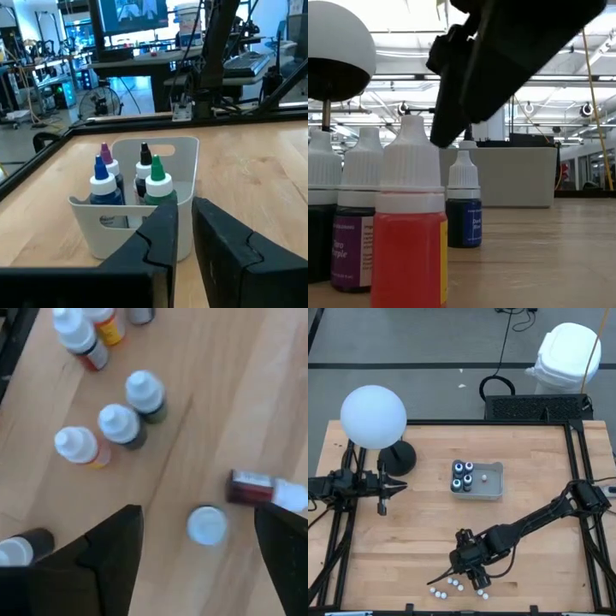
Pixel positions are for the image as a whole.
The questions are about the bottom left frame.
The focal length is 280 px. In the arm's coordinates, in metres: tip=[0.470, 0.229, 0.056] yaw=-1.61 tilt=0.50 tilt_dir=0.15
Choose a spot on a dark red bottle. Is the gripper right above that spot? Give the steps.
Dark red bottle: pixel (264, 490)
Where the gripper would land: (200, 507)
Offset right in the image ~ 0.033 m
Offset up in the image ~ 0.009 m
Image right, in the arm's axes = (cos(yaw), sin(yaw)) = (cos(-1.61), sin(-1.61)) = (-0.039, -0.999)
Image up, in the arm's axes = (-sin(yaw), cos(yaw)) = (0.999, -0.039)
Move = offset right * image right + offset up * image up = 0.033 * (-0.039, -0.999) + 0.009 * (0.999, -0.039) = (0.008, -0.033) m
New position = tip + move = (0.470, 0.229) + (0.008, -0.033) = (0.478, 0.196) m
Length of the move = sqrt(0.008**2 + (-0.033)**2) = 0.034 m
Lined up (within 0.02 m)? 0.034 >= 0.02, so no
